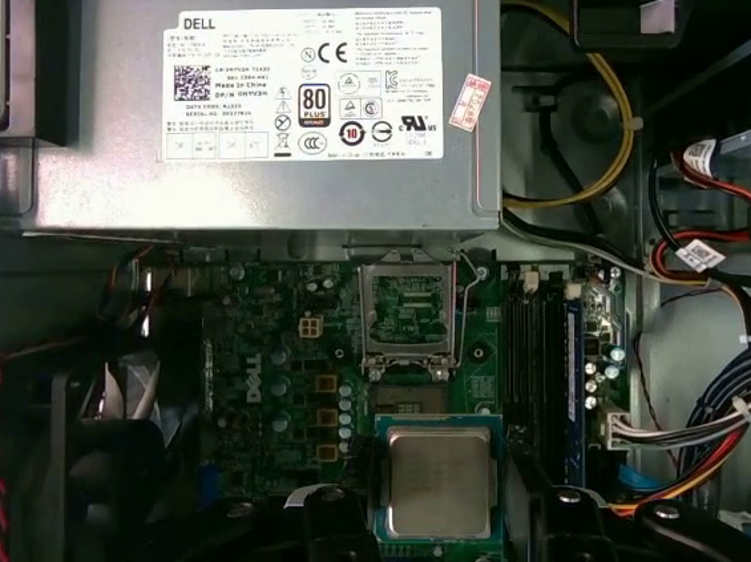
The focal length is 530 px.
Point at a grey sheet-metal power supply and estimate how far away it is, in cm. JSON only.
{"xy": [269, 84], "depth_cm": 14.5}
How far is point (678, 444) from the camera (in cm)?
23.5
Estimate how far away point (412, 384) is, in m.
0.282
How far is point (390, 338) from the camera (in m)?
0.284
